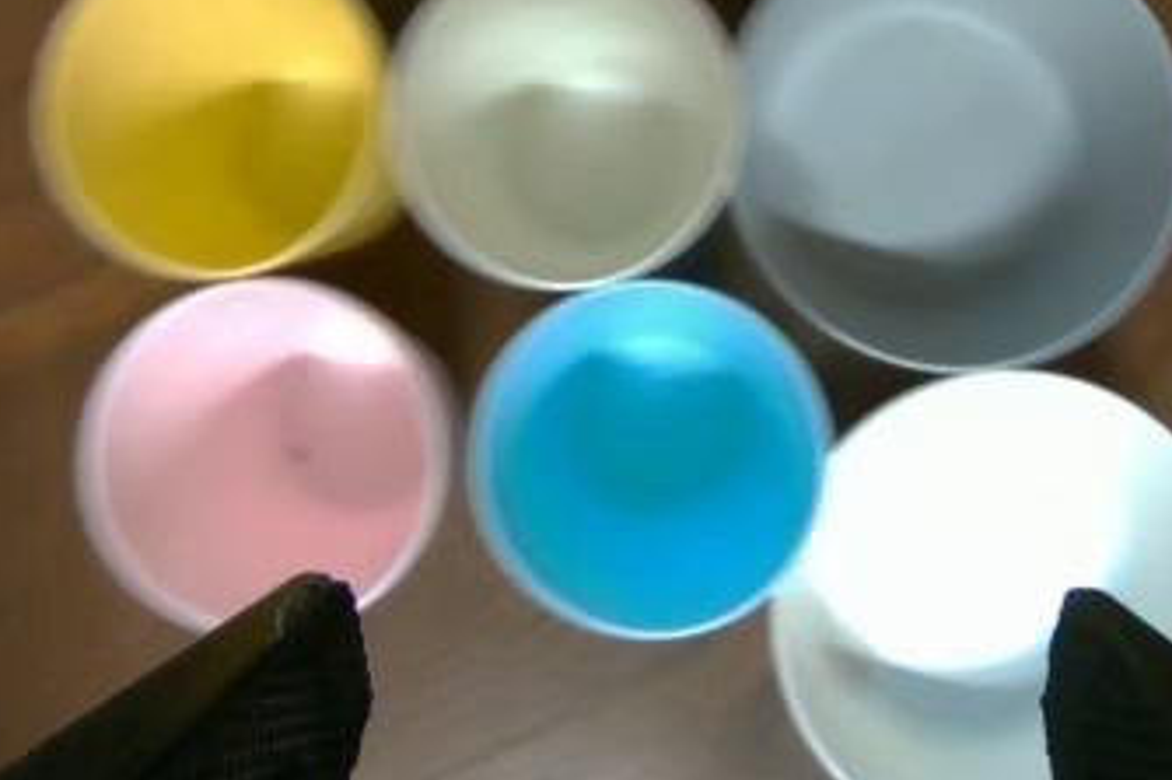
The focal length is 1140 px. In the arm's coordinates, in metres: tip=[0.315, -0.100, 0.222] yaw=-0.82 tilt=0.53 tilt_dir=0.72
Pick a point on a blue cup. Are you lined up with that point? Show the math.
Blue cup: pixel (648, 438)
Where the gripper would land: (676, 465)
Gap right in the picture ≈ -0.007 m
Gap up in the picture ≈ 0.007 m
Picture right, in the arm's axes = (cos(yaw), sin(yaw)) = (cos(-0.82), sin(-0.82)) = (0.682, -0.731)
Picture up, in the arm's axes = (-sin(yaw), cos(yaw)) = (0.731, 0.682)
Move = gap right × picture right + gap up × picture up = -0.007 × (0.682, -0.731) + 0.007 × (0.731, 0.682) = (0.000, 0.010) m
Goal = tip + move = (0.315, -0.100) + (0.000, 0.010) = (0.315, -0.090) m
Length of the move = √(0.000² + 0.010²) = 0.010 m
Lined up (within 0.02 m)? 0.010 < 0.02, so yes
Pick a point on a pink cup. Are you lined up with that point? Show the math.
Pink cup: pixel (267, 403)
Where the gripper would land: (676, 465)
Gap right in the picture ≈ -0.115 m
Gap up in the picture ≈ 0.016 m
Picture right, in the arm's axes = (cos(yaw), sin(yaw)) = (cos(-0.82), sin(-0.82)) = (0.682, -0.731)
Picture up, in the arm's axes = (-sin(yaw), cos(yaw)) = (0.731, 0.682)
Move = gap right × picture right + gap up × picture up = -0.115 × (0.682, -0.731) + 0.016 × (0.731, 0.682) = (-0.067, 0.095) m
Goal = tip + move = (0.315, -0.100) + (-0.067, 0.095) = (0.248, -0.005) m
Length of the move = √((-0.067)² + 0.095²) = 0.116 m
Lined up (within 0.02 m)? 0.116 ≥ 0.02, so no
